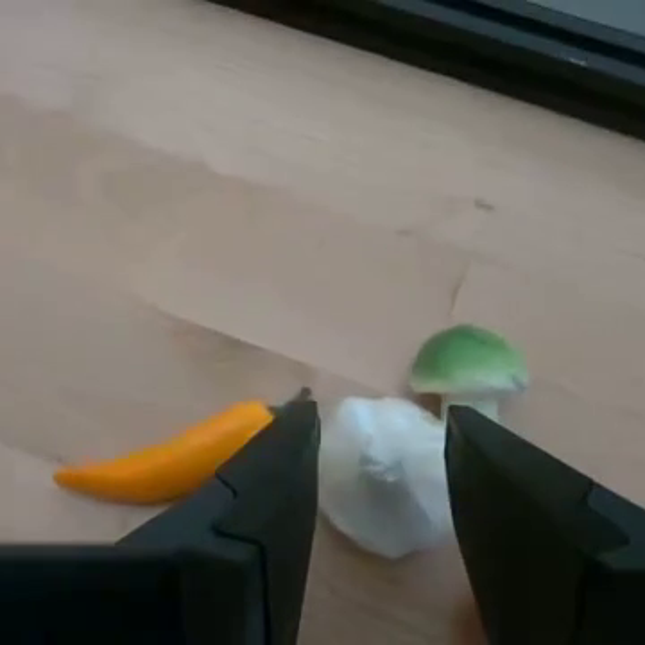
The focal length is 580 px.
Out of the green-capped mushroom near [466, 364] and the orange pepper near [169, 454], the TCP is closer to the green-capped mushroom.
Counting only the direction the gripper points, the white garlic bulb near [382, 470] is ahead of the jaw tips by 0.4 inches.
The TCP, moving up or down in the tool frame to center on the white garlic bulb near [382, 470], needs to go 0.7 inches down.
